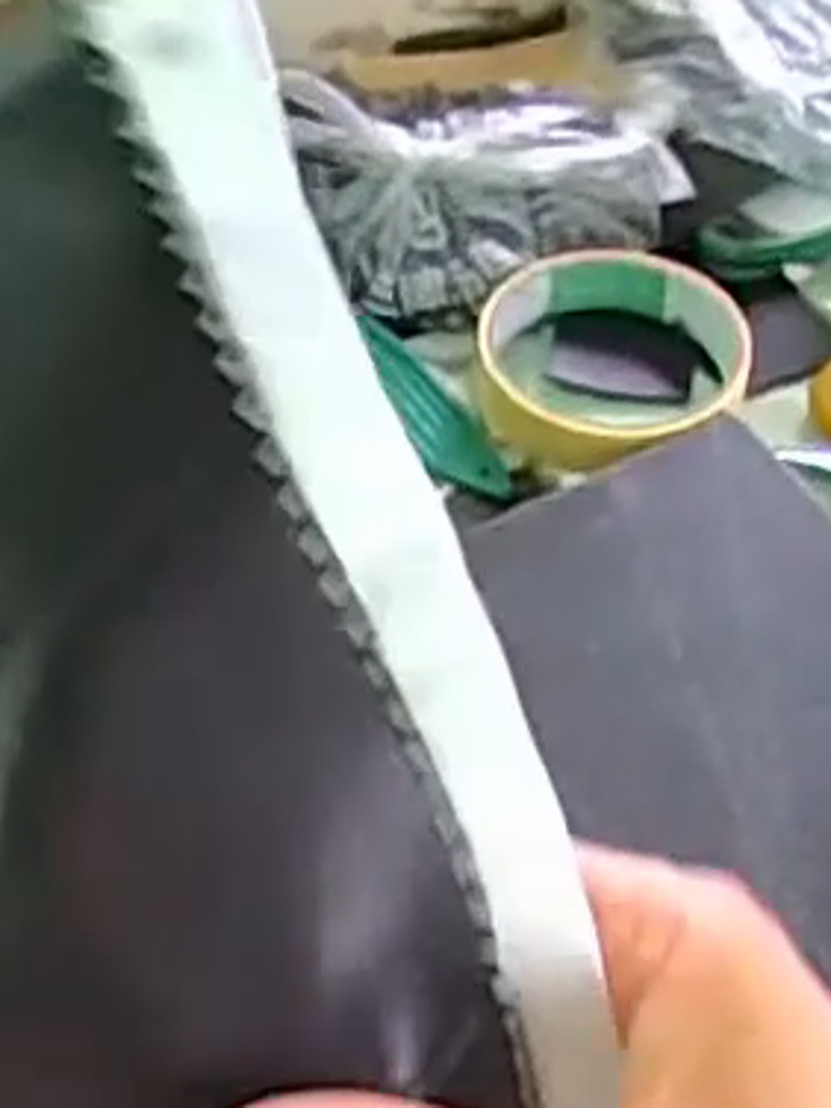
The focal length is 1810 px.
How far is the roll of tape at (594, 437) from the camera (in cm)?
57.1
